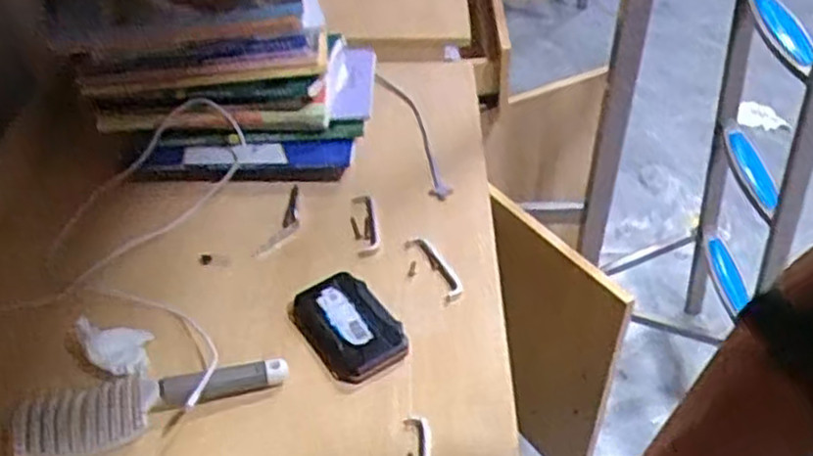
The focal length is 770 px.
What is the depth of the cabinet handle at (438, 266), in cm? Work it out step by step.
Endpoints: (413, 238), (459, 297)
True size ~ 8.1 cm
Size in pixels = sqrt((459 - 413)**2 + (297 - 238)**2) = 75 px
Depth = focal length * true size / size in pixels = 770 * 8.1 / 75 = 83.2 cm
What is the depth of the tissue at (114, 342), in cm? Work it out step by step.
Endpoints: (75, 321), (153, 339)
True size ~ 7.7 cm
Size in pixels = sqrt((153 - 75)**2 + (339 - 321)**2) = 80 px
Depth = focal length * true size / size in pixels = 770 * 7.7 / 80 = 74.1 cm
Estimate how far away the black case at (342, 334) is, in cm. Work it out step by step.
Endpoints: (317, 282), (383, 370)
True size ~ 10.9 cm
Size in pixels = sqrt((383 - 317)**2 + (370 - 282)**2) = 110 px
Depth = focal length * true size / size in pixels = 770 * 10.9 / 110 = 76.3 cm
